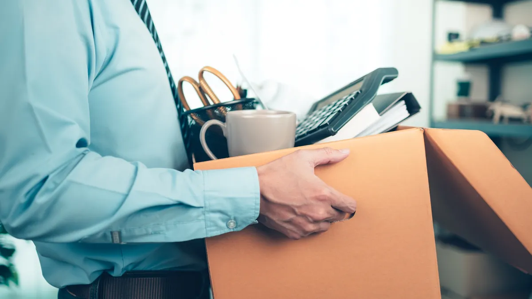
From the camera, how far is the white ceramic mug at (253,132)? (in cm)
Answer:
49.9 centimeters
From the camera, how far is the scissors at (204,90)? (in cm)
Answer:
61.9 centimeters
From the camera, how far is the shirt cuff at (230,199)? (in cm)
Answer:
47.1 centimeters
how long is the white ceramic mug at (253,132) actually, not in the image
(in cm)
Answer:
11.3 centimeters
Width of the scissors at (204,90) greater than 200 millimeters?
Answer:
No
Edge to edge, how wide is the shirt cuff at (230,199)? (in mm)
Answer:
65 millimeters
